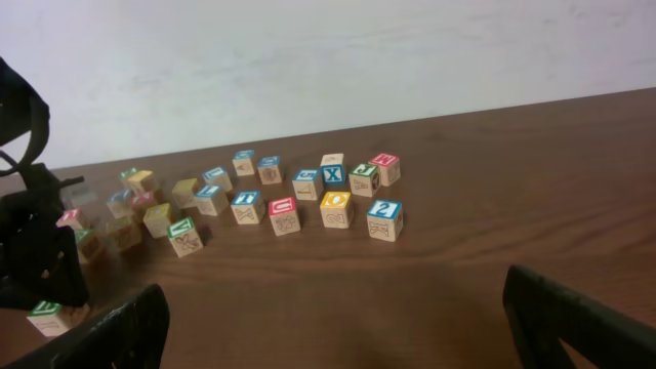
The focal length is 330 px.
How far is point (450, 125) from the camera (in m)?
0.555
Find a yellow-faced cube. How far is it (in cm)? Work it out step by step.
Position in the image: (186, 189)
Endpoints: (184, 179), (188, 207)
Size in the image = √((188 − 184)² + (207 − 179)²) = 28 px
Real size ≈ 4.0 cm
Distance from the camera = focal length × real size / size in the image = 330 × 4.0 / 28 = 47.1 cm
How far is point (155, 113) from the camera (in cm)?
63.4
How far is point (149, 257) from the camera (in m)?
0.397
